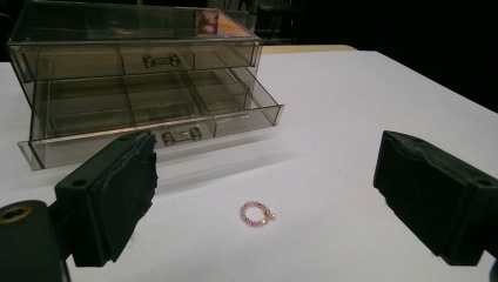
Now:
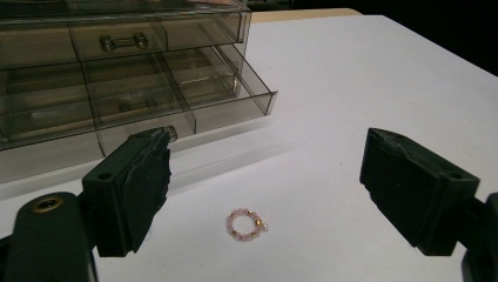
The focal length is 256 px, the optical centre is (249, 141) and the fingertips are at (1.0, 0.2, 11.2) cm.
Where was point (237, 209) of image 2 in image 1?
[249, 202]
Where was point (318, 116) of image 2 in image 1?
[320, 131]
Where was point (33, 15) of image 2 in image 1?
[86, 38]
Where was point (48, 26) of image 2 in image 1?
[98, 46]
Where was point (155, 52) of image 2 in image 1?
[182, 70]
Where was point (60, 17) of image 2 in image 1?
[108, 40]
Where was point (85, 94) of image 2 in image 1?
[124, 102]
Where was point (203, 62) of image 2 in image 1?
[219, 83]
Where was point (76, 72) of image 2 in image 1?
[116, 87]
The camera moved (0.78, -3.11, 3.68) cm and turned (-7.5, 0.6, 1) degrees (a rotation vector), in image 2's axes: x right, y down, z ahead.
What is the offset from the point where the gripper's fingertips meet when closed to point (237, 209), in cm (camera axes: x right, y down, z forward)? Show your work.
In image 1: (249, 202)
Lens distortion: small
With the camera's turn undone = (249, 202) rotated by (7.5, -0.6, -1) degrees = (247, 167)
Parallax in y = 167 - 209 = -42 px
Pixels from centre = 167 - 141 = 26 px
Depth = (focal length · move down - pixels from centre · move ahead) / parallax = (256 · (-3.11) - 26 · 3.68) / (-42) = (-796.16 - 95.68) / (-42) = -891.84 / (-42) = 21.2 cm
Right of the camera = (x - centre x) · depth / focal length = (237 - 249) · 21.2 / 256 = -1.0 cm
Down from the camera = (y - centre y) · depth / focal length = (209 - 141) · 21.2 / 256 = 5.6 cm
From the fingertips = (right, down, depth) - fingertips = (-1.0, 5.6, 21.2) - (1.0, 0.2, 11.2) = (-2.0, 5.4, 10.0) cm
Would closing now pinch that exact spot? no
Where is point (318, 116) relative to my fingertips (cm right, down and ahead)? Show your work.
In image 1: (320, 131)
Lens distortion: small
With the camera's turn undone = (320, 131) rotated by (7.5, -0.6, -1) degrees = (318, 96)
Parallax in y = 96 - 116 = -20 px
Pixels from centre = 96 - 141 = -45 px
Depth = (focal length · move down - pixels from centre · move ahead) / parallax = (256 · (-3.11) - (-45) · 3.68) / (-20) = (-796.16 - (-165.6)) / (-20) = -630.56 / (-20) = 31.5 cm
Right of the camera = (x - centre x) · depth / focal length = (318 - 249) · 31.5 / 256 = 8.5 cm
Down from the camera = (y - centre y) · depth / focal length = (116 - 141) · 31.5 / 256 = -3.1 cm
From the fingertips = (right, down, depth) - fingertips = (8.5, -3.1, 31.5) - (1.0, 0.2, 11.2) = (7.5, -3.3, 20.3) cm
Would closing now pinch that exact spot? no
